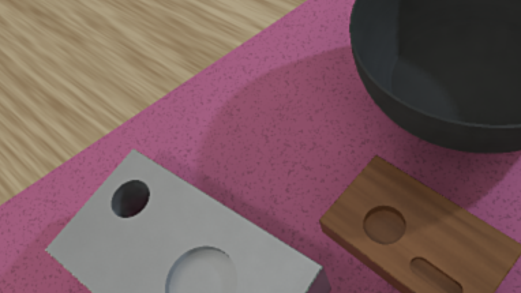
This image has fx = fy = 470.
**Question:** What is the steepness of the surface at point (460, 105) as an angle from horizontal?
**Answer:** 0°

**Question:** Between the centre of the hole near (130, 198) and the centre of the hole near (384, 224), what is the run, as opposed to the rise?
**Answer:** 12.1 cm

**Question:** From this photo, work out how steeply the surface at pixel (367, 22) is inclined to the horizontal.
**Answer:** 76°

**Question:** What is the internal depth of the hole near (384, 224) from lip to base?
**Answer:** 0.6 cm

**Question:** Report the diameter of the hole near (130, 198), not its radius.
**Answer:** 2.1 cm

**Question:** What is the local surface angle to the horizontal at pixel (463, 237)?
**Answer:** 0°

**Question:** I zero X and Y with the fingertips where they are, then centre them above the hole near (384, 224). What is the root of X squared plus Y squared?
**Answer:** 7.4 cm

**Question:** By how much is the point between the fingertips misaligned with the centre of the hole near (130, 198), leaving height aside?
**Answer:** 11.5 cm

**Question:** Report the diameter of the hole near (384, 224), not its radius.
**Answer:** 1.9 cm

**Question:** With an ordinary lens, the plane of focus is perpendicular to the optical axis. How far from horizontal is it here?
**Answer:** 34°

